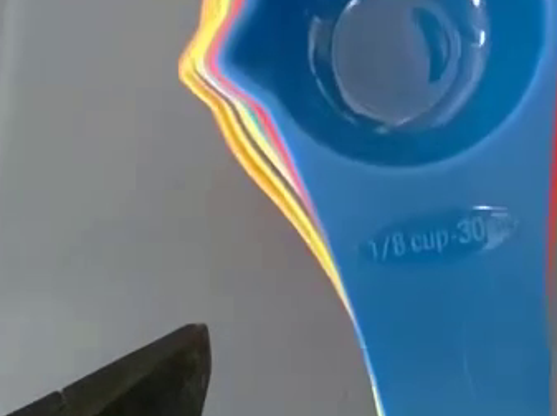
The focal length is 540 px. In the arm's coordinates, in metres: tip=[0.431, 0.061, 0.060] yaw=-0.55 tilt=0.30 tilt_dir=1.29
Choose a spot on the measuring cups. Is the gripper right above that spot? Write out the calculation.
Measuring cups: pixel (420, 167)
Going straight down, the gripper lands at: (391, 348)
Error right in the picture ≈ 0.004 m
Error up in the picture ≈ 0.035 m
Picture right, in the arm's axes = (cos(yaw), sin(yaw)) = (cos(-0.55), sin(-0.55)) = (0.853, -0.523)
Picture up, in the arm's axes = (-sin(yaw), cos(yaw)) = (0.523, 0.853)
Move = error right × picture right + error up × picture up = 0.004 × (0.853, -0.523) + 0.035 × (0.523, 0.853) = (0.022, 0.028) m
Goal = tip + move = (0.431, 0.061) + (0.022, 0.028) = (0.453, 0.089) m
Length of the move = √(0.022² + 0.028²) = 0.036 m
Lined up (within 0.02 m)? 0.036 ≥ 0.02, so no
